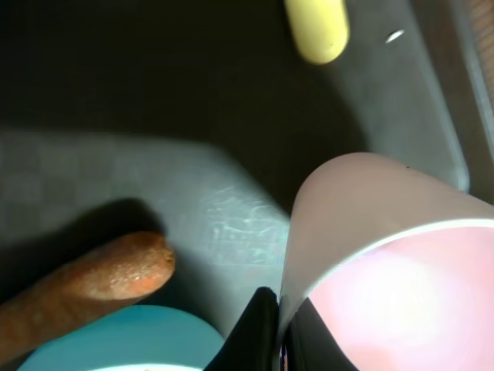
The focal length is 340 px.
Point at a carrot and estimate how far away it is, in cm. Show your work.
Location: (114, 276)
Edge pixels: (43, 278), (69, 332)
Span in pixels = sqrt((69 - 43)^2 + (332 - 278)^2) = 60 px
Real span ≈ 2.3 cm
Depth = focal length * real span / span in pixels = 340 * 2.3 / 60 = 13.0 cm
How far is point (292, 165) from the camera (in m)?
0.153
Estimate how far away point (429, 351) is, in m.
0.108
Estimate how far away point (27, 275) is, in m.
0.138
